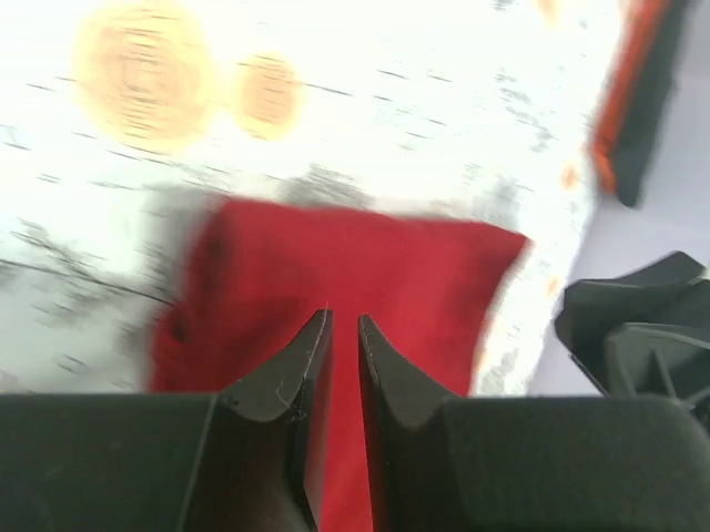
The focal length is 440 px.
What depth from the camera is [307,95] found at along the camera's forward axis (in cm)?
15.6

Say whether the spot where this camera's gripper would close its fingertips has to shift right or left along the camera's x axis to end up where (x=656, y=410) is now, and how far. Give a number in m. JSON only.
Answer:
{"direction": "right", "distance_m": 0.026}

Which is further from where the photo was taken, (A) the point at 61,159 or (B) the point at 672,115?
(B) the point at 672,115

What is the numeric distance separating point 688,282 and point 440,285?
0.550 ft

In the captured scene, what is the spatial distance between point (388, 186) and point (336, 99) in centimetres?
5.9

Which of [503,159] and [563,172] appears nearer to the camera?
[503,159]

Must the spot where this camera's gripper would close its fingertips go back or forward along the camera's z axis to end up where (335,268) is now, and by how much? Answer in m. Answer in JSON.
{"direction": "forward", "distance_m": 0.034}

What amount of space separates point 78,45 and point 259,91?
0.176ft

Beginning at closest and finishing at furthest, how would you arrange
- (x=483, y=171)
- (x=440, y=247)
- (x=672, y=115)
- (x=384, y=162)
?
(x=384, y=162) < (x=440, y=247) < (x=483, y=171) < (x=672, y=115)

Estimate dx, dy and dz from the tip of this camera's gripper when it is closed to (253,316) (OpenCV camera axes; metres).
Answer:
(-0.032, -0.001, 0.008)

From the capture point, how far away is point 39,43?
92 mm

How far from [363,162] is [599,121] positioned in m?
0.481

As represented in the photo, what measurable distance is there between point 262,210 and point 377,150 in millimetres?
73

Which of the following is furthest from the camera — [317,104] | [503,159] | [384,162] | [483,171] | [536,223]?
[536,223]

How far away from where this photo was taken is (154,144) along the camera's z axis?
11.8 cm

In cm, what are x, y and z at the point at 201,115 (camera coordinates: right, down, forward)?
(-4.2, -4.5, 12.7)

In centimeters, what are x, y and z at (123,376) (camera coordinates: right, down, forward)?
(-6.8, 3.3, 13.2)

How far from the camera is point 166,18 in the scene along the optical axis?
11.1 centimetres

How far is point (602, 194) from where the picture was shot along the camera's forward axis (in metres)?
0.719

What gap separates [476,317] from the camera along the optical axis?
11.94 inches

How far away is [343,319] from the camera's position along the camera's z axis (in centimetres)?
19.0

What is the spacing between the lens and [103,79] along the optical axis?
10.4cm

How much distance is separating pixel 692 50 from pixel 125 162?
2.637ft

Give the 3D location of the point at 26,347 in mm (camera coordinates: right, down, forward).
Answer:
(-81, 20, 108)

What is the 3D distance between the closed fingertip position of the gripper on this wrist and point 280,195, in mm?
52

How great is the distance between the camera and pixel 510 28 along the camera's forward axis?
0.880ft
